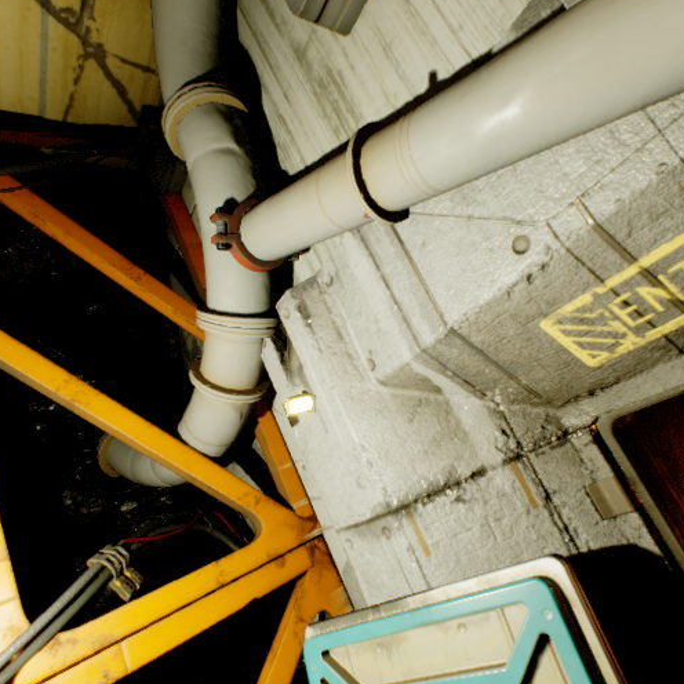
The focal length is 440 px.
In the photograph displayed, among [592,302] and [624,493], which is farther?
[624,493]

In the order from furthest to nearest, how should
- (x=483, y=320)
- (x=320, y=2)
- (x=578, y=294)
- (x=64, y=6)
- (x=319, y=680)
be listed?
(x=64, y=6), (x=320, y=2), (x=319, y=680), (x=483, y=320), (x=578, y=294)

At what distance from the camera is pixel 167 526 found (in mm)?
3775

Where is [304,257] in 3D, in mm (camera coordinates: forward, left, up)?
(3514, 300, 645)

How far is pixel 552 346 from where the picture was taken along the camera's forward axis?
214 centimetres

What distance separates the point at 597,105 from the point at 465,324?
1010 millimetres

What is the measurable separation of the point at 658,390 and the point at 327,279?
1880 millimetres

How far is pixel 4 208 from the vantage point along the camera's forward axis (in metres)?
4.27

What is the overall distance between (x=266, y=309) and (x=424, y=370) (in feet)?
4.45

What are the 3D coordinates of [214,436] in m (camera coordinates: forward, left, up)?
(3.54, 1.05, -0.78)

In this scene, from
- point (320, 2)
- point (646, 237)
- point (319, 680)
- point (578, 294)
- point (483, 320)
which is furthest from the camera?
point (320, 2)

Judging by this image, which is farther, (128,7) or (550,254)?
(128,7)

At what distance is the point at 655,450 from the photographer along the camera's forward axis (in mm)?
2627

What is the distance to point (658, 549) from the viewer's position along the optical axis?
6.94 ft

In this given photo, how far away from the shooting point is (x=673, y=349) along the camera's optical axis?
6.46ft

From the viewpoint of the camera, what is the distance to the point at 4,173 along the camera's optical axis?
12.8ft

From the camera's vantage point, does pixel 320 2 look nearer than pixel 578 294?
No

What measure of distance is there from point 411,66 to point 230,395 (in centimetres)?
237

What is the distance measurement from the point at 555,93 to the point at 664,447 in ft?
7.59

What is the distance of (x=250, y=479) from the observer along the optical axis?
474cm

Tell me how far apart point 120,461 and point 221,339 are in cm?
230

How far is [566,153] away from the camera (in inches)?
69.1

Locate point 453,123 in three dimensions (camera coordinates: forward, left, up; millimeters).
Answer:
(1740, -414, 809)
